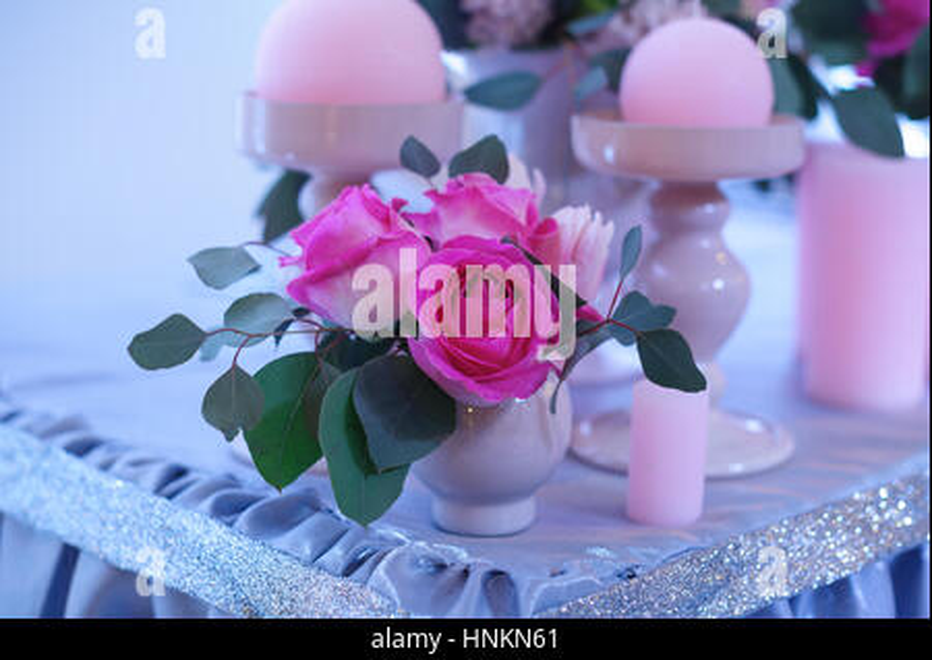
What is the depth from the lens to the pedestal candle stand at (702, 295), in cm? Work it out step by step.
Opposite edges: (714, 129), (709, 477)
True size across the line of sight ≈ 19.3 cm
Apparent size = √((714 - 709)² + (477 - 129)²) = 348 px
Focal length ≈ 1940 px
Distance = focal length × true size / apparent size = 1940 × 19.3 / 348 = 107.6 cm
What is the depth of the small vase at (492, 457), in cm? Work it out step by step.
Opposite edges: (417, 462), (560, 462)
True size across the line of sight ≈ 6.8 cm
Apparent size = 560 - 417 = 143 px
Distance = focal length × true size / apparent size = 1940 × 6.8 / 143 = 92.3 cm
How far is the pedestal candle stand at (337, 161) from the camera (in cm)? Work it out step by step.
Opposite edges: (238, 141), (460, 147)
True size across the line of sight ≈ 11.7 cm
Apparent size = √((460 - 238)² + (147 - 141)²) = 222 px
Distance = focal length × true size / apparent size = 1940 × 11.7 / 222 = 102.2 cm
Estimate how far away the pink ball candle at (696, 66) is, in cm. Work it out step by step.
Opposite edges: (620, 81), (773, 82)
True size across the line of sight ≈ 8.1 cm
Apparent size = √((773 - 620)² + (82 - 81)²) = 153 px
Distance = focal length × true size / apparent size = 1940 × 8.1 / 153 = 102.7 cm
